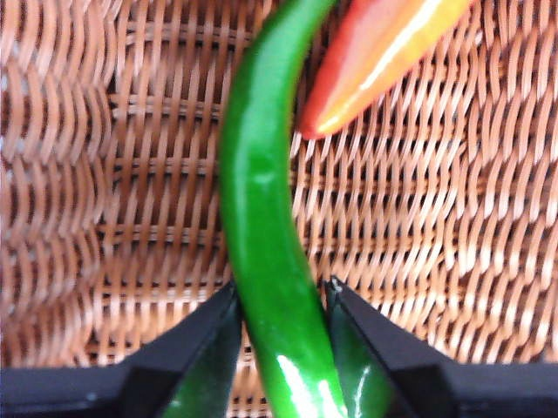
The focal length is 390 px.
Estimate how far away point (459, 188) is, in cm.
15.6
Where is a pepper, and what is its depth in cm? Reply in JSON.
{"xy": [384, 35], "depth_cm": 12.1}
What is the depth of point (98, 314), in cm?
13.9
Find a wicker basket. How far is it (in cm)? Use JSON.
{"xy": [427, 205], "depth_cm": 15.6}
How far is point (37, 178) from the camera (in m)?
0.12
